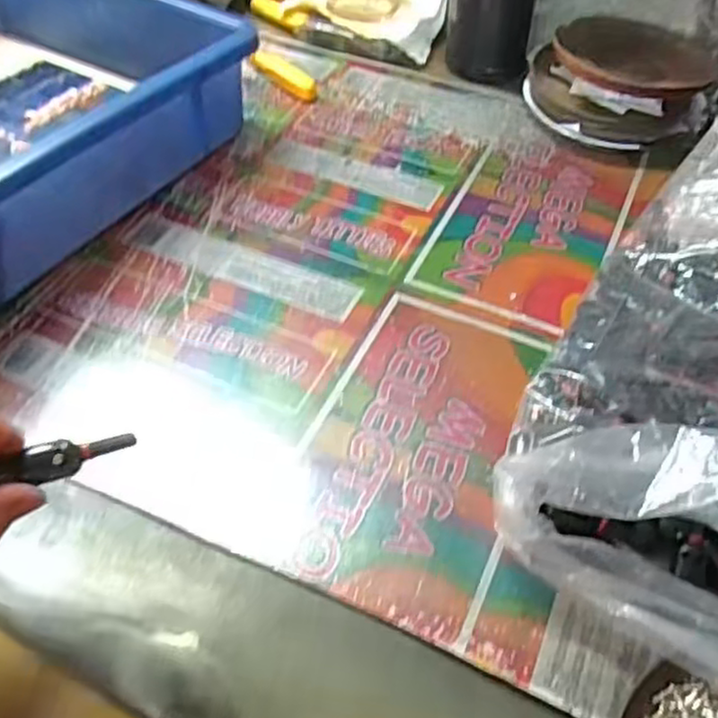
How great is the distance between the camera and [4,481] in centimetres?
25.6

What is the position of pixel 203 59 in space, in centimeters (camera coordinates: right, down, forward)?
(-9.5, -18.3, 43.6)

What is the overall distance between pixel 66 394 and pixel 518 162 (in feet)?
1.109

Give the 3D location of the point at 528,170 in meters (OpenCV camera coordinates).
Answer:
(0.120, -0.132, 0.494)

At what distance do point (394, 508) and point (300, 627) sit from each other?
6.8 centimetres

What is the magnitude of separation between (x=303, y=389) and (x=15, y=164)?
18.7 centimetres

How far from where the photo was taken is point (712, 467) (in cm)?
27.2

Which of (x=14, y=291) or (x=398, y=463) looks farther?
(x=14, y=291)

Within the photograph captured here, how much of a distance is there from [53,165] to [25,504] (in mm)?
208

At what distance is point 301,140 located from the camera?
512 millimetres

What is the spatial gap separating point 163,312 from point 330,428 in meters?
0.125

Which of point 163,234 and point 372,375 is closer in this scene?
point 372,375

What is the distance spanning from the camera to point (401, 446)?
346mm

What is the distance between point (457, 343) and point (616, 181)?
0.194 m

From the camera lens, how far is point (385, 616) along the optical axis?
0.949ft

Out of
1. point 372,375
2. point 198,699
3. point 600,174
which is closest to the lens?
point 198,699

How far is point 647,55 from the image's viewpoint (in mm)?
526

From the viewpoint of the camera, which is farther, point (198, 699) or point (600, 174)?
point (600, 174)

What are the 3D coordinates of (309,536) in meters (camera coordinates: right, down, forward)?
(-0.022, 0.080, 0.313)

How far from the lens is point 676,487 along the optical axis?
0.276m

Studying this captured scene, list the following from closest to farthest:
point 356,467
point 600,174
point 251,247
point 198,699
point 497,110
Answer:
point 198,699
point 356,467
point 251,247
point 600,174
point 497,110

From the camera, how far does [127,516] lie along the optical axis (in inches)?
12.51

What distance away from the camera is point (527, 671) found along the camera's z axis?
0.273 meters
